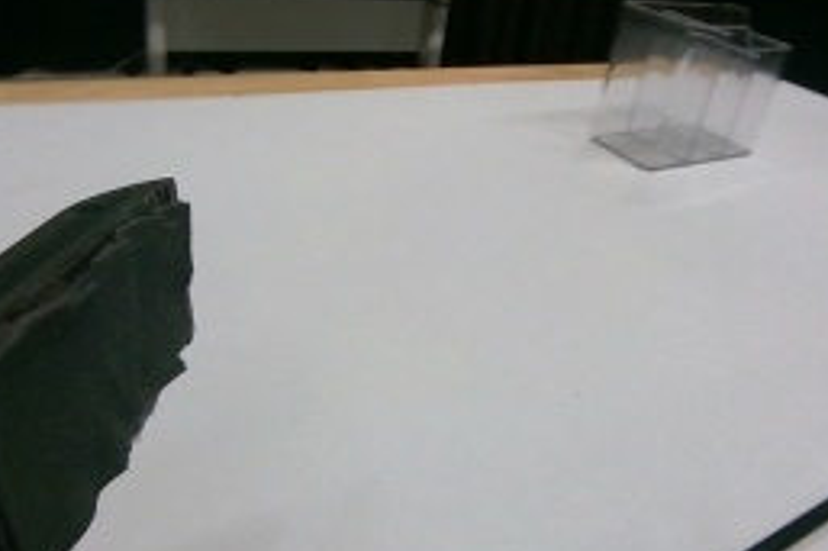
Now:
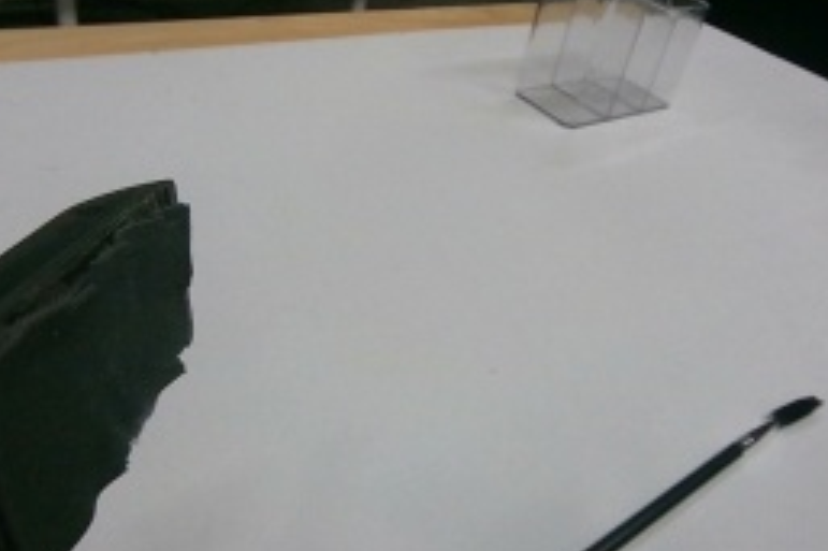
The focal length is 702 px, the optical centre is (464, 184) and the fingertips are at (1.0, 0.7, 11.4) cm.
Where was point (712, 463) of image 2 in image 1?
out of view
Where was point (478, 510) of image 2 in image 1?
[566, 536]
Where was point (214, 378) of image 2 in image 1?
[281, 393]
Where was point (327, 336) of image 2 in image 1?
[398, 356]
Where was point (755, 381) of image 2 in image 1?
out of view
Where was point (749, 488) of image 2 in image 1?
out of view
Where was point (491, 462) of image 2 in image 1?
[578, 486]
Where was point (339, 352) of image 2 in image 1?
[411, 372]
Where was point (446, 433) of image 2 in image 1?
[527, 455]
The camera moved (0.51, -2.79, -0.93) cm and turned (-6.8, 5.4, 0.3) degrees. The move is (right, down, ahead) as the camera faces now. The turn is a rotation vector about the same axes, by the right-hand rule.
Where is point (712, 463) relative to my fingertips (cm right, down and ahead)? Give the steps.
Match in image 1: out of view, so can't triangulate
Depth by eye ≈ 25.9 cm
Right of the camera = (x - centre x) × depth / focal length = (712 - 464) × 25.9 / 702 = 9.1 cm
Down from the camera = (y - centre y) × depth / focal length = (463 - 184) × 25.9 / 702 = 10.3 cm
Offset = (right, down, depth) - fingertips = (9.1, 10.3, 25.9) - (1.0, 0.7, 11.4) = (8.1, 9.6, 14.5) cm
Between the fingers? no
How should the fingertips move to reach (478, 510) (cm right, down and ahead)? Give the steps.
Match in image 1: (566, 536)
Lens distortion: small
Corrected for the turn = (566, 536) rotated by (6.8, -5.4, -0.3) degrees = (497, 434)
Shift in y = 434 - 510 = -76 px
Pixels from centre = 434 - 184 = 250 px
Depth = (focal length × move down - pixels from centre × move ahead) / shift = (702 × (-2.79) - 250 × (-0.93)) / (-76) = (-1958.58 - (-232.5)) / (-76) = -1726.08 / (-76) = 22.7 cm
Right of the camera = (x - centre x) × depth / focal length = (478 - 464) × 22.7 / 702 = 0.5 cm
Down from the camera = (y - centre y) × depth / focal length = (510 - 184) × 22.7 / 702 = 10.5 cm
Offset = (right, down, depth) - fingertips = (0.5, 10.5, 22.7) - (1.0, 0.7, 11.4) = (-0.5, 9.8, 11.3) cm
Between the fingers? no
